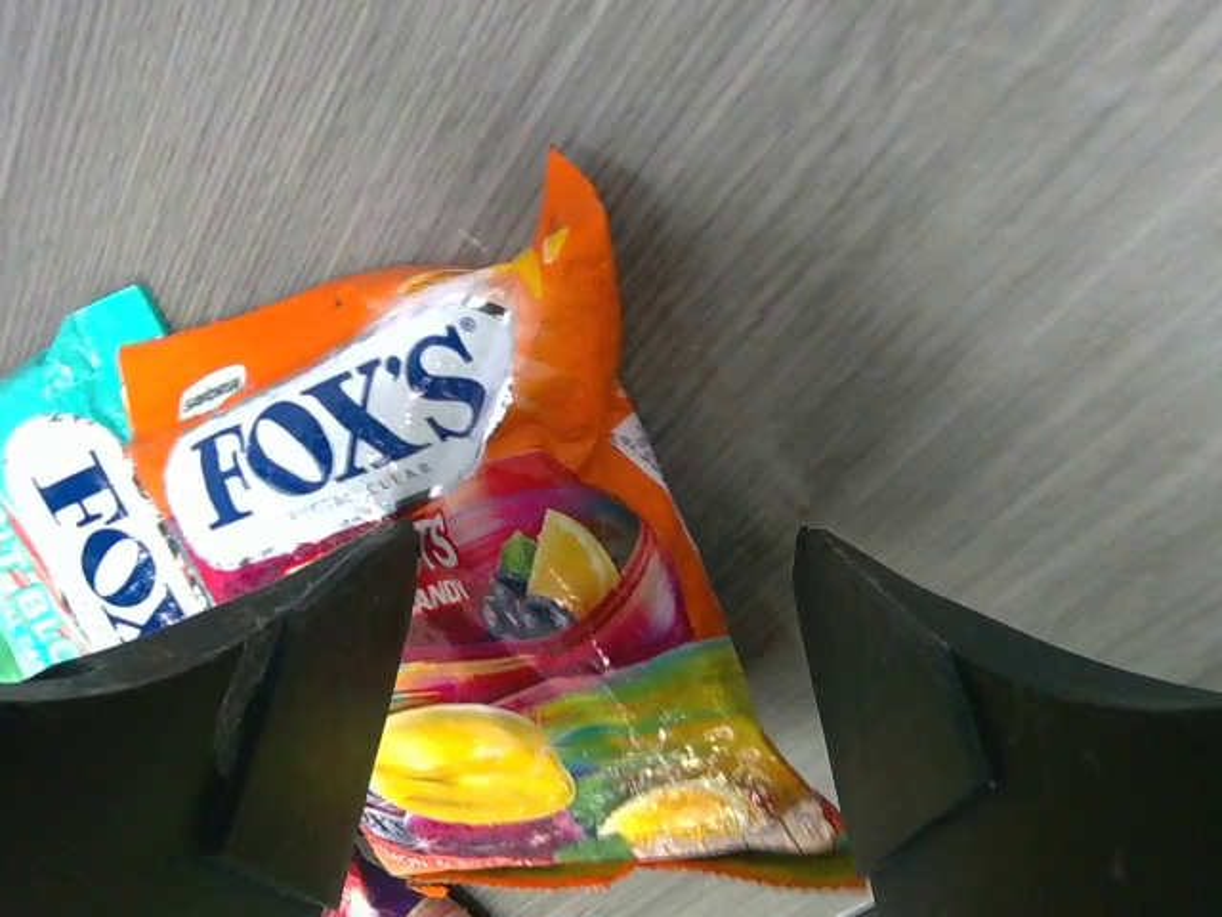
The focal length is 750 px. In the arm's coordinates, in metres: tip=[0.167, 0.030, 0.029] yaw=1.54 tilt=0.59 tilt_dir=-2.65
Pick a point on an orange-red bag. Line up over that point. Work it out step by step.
Orange-red bag: pixel (514, 574)
Going straight down, the gripper lands at: (600, 547)
Offset right in the picture ≈ -0.009 m
Offset up in the picture ≈ 0.004 m
Picture right, in the arm's axes = (cos(yaw), sin(yaw)) = (cos(1.54), sin(1.54)) = (0.031, 1.000)
Picture up, in the arm's axes = (-sin(yaw), cos(yaw)) = (-1.000, 0.031)
Move = offset right × picture right + offset up × picture up = -0.009 × (0.031, 1.000) + 0.004 × (-1.000, 0.031) = (-0.004, -0.009) m
New position = tip + move = (0.167, 0.030) + (-0.004, -0.009) = (0.163, 0.021) m
Length of the move = √((-0.004)² + (-0.009)²) = 0.010 m
Already lined up (within 0.02 m)? 0.010 < 0.02, so yes
